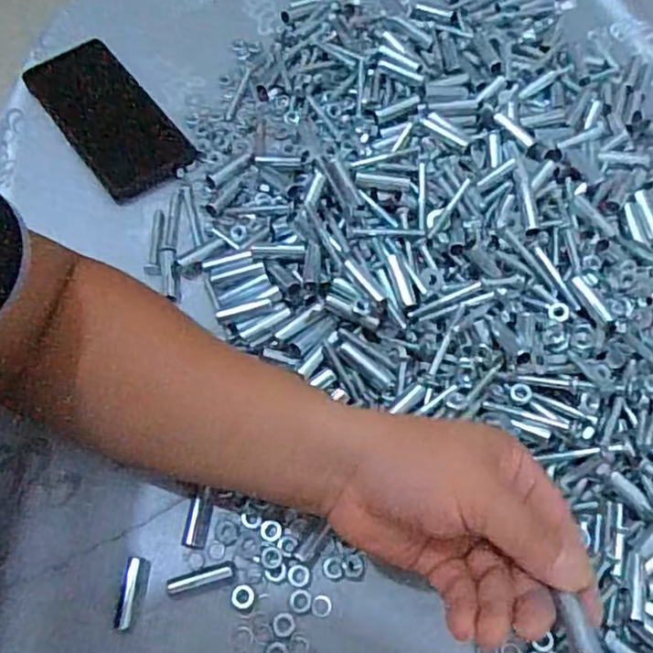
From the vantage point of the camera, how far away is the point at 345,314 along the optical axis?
43.9cm

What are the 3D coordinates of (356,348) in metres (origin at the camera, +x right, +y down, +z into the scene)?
(0.019, 0.015, 0.423)

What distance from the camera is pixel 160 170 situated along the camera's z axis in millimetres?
510

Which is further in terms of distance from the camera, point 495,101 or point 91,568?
point 495,101

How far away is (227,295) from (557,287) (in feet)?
0.744

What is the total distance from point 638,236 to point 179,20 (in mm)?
448

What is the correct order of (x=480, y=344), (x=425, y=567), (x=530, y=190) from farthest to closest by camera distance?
(x=530, y=190) → (x=480, y=344) → (x=425, y=567)

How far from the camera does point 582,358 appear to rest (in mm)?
410

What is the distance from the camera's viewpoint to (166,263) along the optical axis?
472 mm

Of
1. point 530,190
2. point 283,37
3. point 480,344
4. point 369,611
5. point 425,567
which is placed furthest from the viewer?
point 283,37

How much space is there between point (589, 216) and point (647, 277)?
0.204 ft

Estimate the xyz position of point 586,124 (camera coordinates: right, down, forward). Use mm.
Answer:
(212, -164, 528)

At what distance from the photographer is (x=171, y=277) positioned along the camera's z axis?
1.549 ft

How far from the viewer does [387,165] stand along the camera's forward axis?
0.473m

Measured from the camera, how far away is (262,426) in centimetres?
32.5

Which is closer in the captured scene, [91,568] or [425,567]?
[425,567]

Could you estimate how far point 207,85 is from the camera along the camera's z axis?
553 mm

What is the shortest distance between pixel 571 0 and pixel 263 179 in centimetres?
36.0

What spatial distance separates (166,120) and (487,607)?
434 mm

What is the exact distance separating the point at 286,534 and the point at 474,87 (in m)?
0.375

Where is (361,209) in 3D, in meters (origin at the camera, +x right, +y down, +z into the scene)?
(0.026, -0.085, 0.471)

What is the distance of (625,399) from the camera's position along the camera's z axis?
39.9 centimetres

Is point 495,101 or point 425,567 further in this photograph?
point 495,101
